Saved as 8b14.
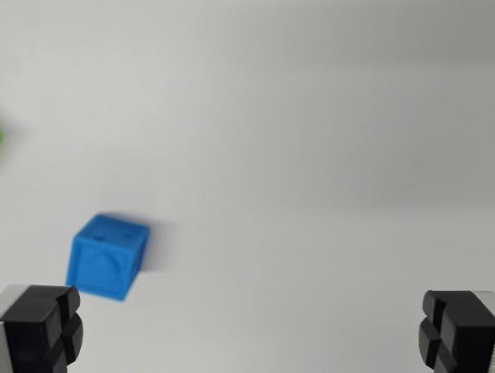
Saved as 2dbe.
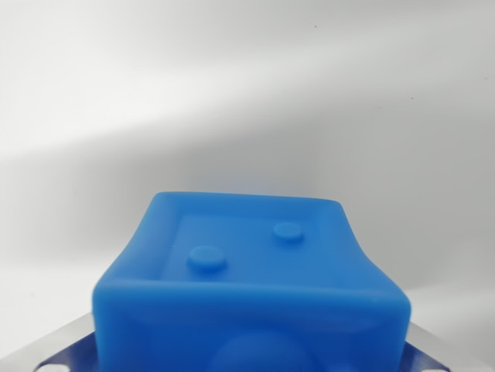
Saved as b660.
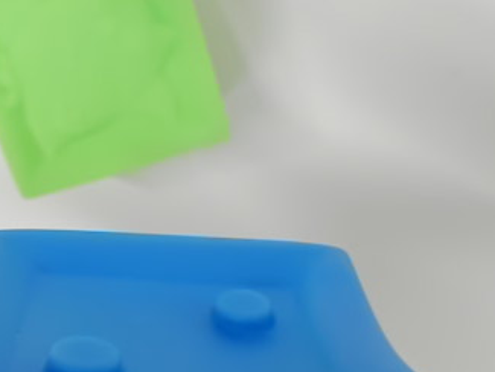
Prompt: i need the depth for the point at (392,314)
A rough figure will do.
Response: In this image, the depth of the point at (392,314) is roughly 26 cm.

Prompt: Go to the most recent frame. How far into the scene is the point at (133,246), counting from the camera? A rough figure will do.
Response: The distance between the lens and the point at (133,246) is 10 cm.

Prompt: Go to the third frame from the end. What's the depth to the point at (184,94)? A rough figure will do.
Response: Along the camera's viewing axis, the point at (184,94) is 39 cm out.

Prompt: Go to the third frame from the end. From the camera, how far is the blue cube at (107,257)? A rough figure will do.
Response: The distance between the lens and the blue cube at (107,257) is 39 cm.

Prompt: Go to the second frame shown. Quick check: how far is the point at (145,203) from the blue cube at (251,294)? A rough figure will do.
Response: distance from the point at (145,203) to the blue cube at (251,294) is roughly 8 cm

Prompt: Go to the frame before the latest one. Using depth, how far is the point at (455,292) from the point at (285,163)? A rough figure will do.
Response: Going straight from the point at (455,292) to the point at (285,163) covers 8 cm.

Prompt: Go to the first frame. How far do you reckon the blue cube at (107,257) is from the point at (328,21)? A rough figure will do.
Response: Measured point to point, the blue cube at (107,257) and the point at (328,21) are 28 cm apart.

